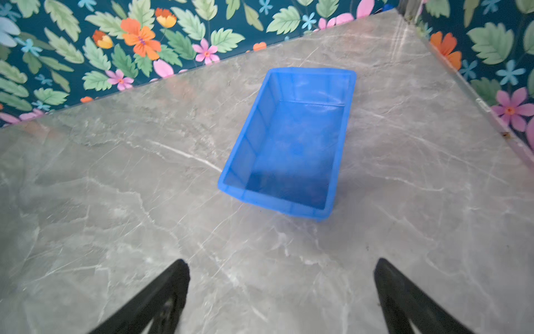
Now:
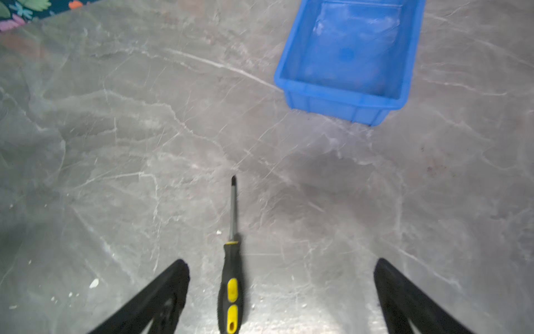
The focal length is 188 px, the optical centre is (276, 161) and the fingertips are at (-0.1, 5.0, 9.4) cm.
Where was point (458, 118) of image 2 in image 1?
[400, 214]
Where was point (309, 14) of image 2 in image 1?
[259, 118]
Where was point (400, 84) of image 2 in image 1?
[326, 193]
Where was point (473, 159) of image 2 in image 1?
[418, 261]
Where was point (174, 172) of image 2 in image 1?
[129, 266]
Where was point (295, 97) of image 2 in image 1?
[238, 199]
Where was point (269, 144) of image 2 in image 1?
[221, 238]
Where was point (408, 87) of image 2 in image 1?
[333, 196]
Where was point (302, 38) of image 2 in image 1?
[253, 139]
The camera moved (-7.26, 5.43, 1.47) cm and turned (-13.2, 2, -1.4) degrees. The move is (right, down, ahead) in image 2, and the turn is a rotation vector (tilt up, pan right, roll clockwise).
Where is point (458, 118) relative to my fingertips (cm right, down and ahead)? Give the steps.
In image 1: (400, 214)
Lens distortion: small
With the camera's turn undone = (400, 214) rotated by (13.2, -2, 1.4) degrees = (386, 171)
Parallax in x = 386 - 458 = -72 px
Pixels from centre = 386 - 276 = 110 px
Depth = (focal length × move right - pixels from centre × move ahead) / parallax = (188 × (-7.26) - 110 × 1.47) / (-72) = (-1364.88 - 161.7) / (-72) = -1526.58 / (-72) = 21.2 cm
Right of the camera ≈ 20.6 cm
Down from the camera ≈ -4.5 cm
From the fingertips = (right, down, depth) - fingertips = (20.6, -4.5, 21.2) - (-0.1, 5.0, 9.4) = (20.7, -9.5, 11.8) cm
Between the fingers? no
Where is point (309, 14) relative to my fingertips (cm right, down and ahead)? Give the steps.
In image 1: (259, 118)
Lens distortion: small
With the camera's turn undone = (259, 118) rotated by (13.2, -2, 1.4) degrees = (252, 68)
Parallax in x = 252 - 309 = -57 px
Pixels from centre = 252 - 276 = -24 px
Depth = (focal length × move right - pixels from centre × move ahead) / parallax = (188 × (-7.26) - (-24) × 1.47) / (-57) = (-1364.88 - (-35.28)) / (-57) = -1329.6 / (-57) = 23.3 cm
Right of the camera ≈ 4.0 cm
Down from the camera ≈ -17.0 cm
From the fingertips = (right, down, depth) - fingertips = (4.0, -17.0, 23.3) - (-0.1, 5.0, 9.4) = (4.1, -22.0, 13.9) cm
Between the fingers? no
